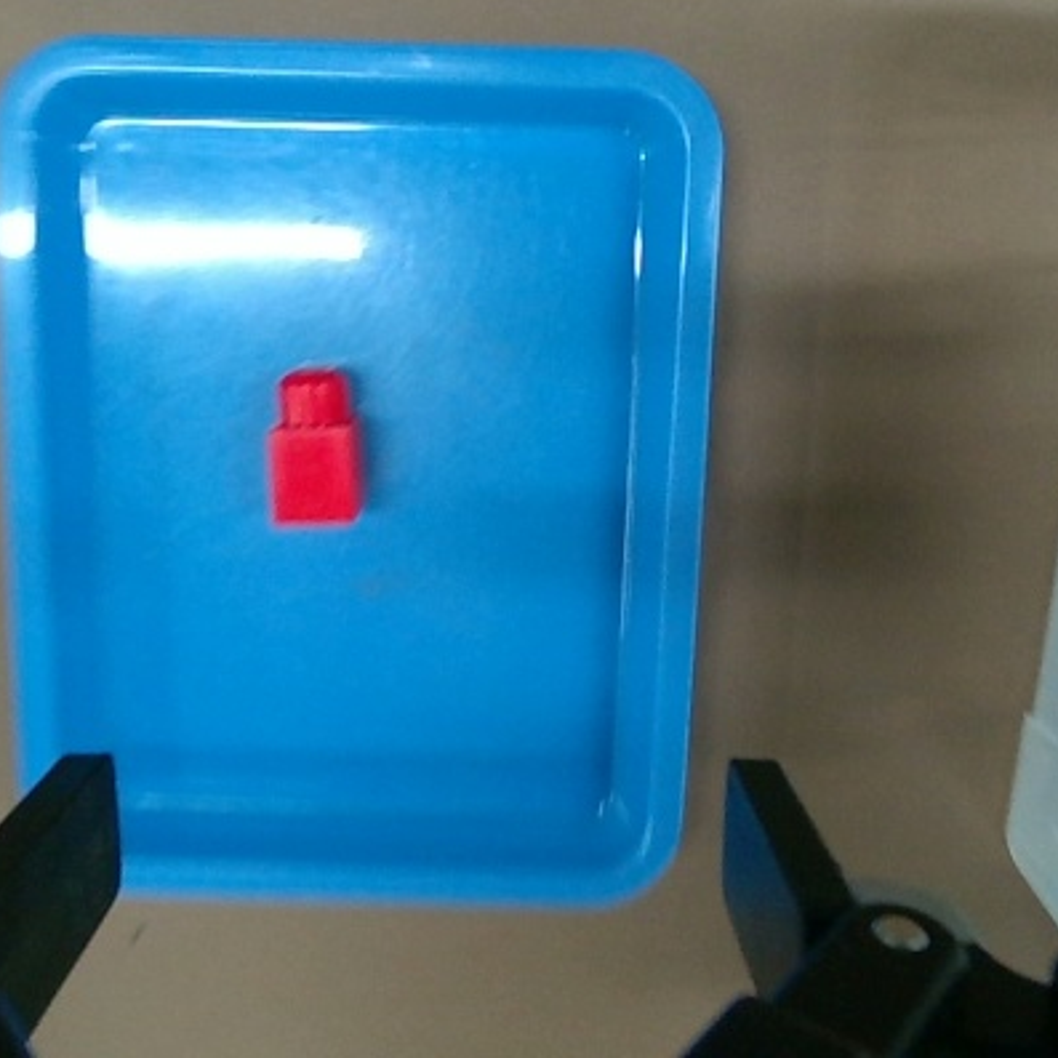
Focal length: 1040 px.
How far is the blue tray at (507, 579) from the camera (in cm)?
40.6
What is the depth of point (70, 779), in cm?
13.9
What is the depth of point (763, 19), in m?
0.392
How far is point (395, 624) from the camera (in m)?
0.426
